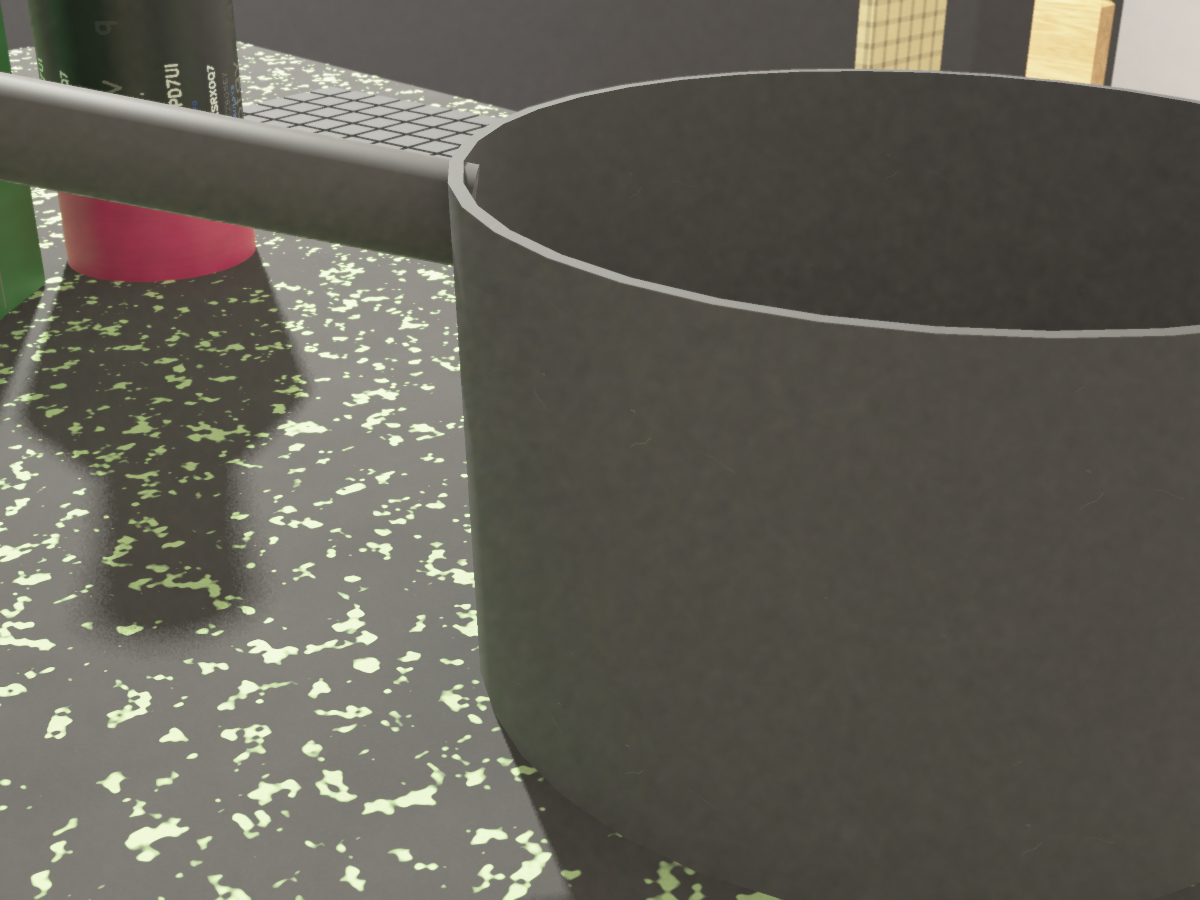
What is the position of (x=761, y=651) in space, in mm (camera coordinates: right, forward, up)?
(28, 257, -34)

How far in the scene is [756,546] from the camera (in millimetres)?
248

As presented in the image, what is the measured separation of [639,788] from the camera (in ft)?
0.937

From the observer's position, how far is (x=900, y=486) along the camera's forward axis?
235 millimetres

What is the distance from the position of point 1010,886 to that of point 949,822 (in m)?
0.019

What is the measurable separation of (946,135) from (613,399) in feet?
0.624

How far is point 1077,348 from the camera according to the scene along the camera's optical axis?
8.72 inches

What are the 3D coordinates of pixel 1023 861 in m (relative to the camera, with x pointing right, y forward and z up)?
(0.075, 0.266, -0.073)

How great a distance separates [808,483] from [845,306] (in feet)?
0.641

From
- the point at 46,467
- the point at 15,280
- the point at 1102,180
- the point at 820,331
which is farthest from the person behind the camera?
the point at 15,280

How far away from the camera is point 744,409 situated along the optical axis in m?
0.238

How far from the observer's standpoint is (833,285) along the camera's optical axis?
422 millimetres

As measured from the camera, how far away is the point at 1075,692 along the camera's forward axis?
250 mm

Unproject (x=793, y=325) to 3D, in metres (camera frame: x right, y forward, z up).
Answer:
(0.029, 0.228, 0.019)

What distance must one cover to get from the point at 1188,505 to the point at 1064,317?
0.177 m

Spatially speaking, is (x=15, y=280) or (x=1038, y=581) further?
(x=15, y=280)

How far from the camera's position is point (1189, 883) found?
0.923 feet

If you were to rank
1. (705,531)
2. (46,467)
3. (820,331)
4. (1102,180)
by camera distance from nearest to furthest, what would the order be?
1. (820,331)
2. (705,531)
3. (1102,180)
4. (46,467)

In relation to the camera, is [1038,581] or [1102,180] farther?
[1102,180]

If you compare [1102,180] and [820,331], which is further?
[1102,180]

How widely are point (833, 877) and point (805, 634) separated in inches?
2.04

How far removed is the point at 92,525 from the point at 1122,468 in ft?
0.927

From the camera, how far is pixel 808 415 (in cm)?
23.4
